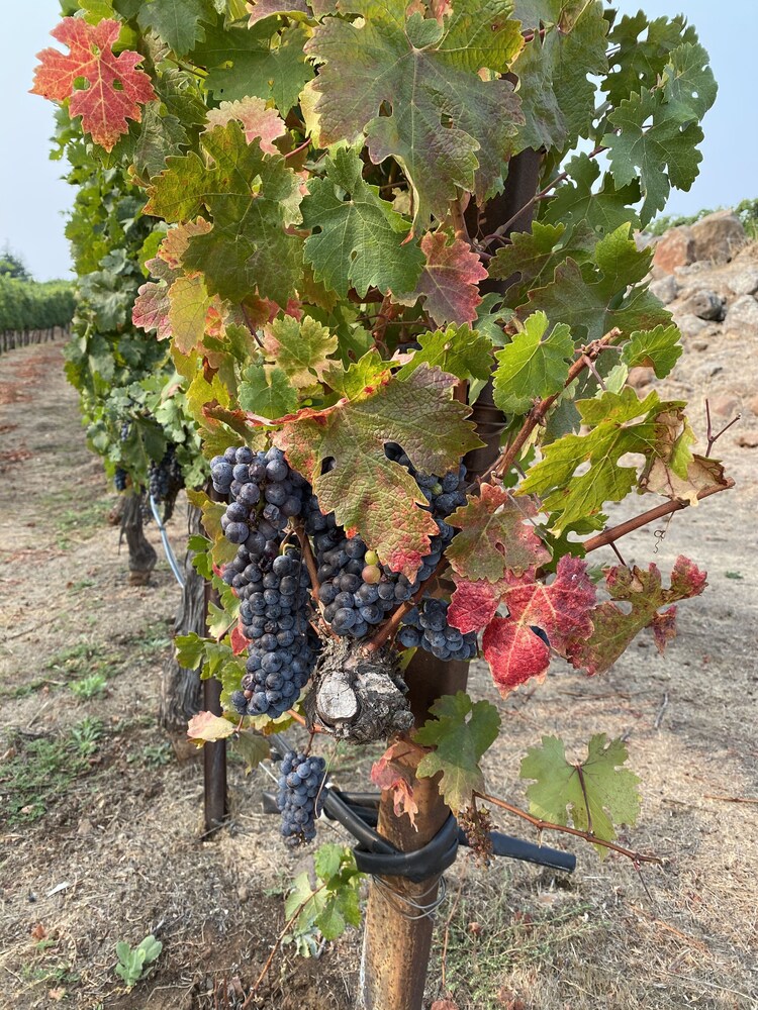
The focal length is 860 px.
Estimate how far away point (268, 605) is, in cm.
67.9
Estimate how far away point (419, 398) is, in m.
0.572
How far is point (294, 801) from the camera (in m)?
0.853
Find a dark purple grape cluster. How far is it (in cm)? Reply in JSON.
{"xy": [362, 568], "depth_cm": 65.3}
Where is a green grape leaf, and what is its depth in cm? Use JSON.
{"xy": [370, 467], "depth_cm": 58.4}
